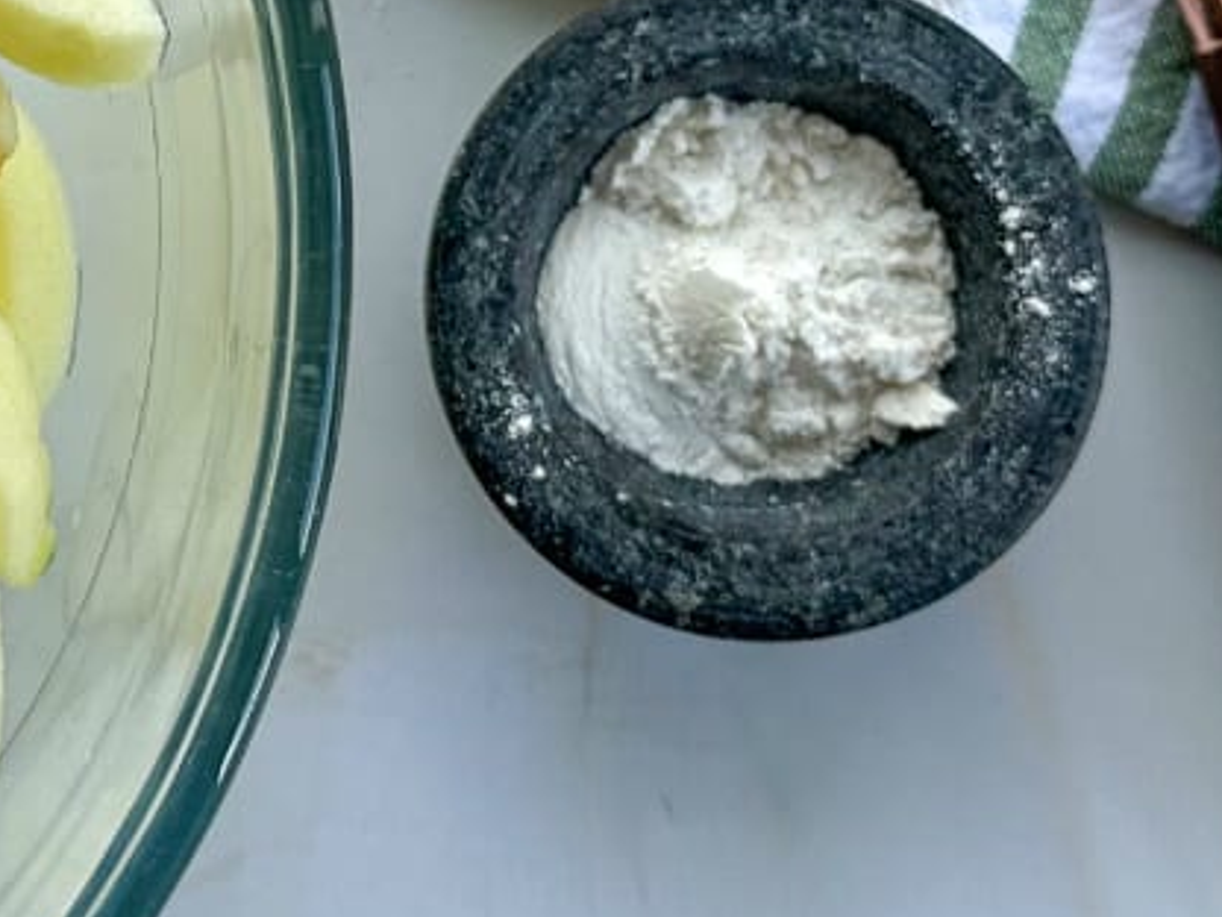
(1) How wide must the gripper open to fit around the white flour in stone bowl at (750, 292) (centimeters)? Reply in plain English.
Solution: The width of the white flour in stone bowl at (750, 292) is 4.7 cm.
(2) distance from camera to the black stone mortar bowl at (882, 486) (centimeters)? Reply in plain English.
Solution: From the lens, the black stone mortar bowl at (882, 486) is about 49.7 cm away.
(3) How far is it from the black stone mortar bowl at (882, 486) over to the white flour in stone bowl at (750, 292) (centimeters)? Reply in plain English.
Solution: The Euclidean distance from the black stone mortar bowl at (882, 486) to the white flour in stone bowl at (750, 292) measures 2.8 cm.
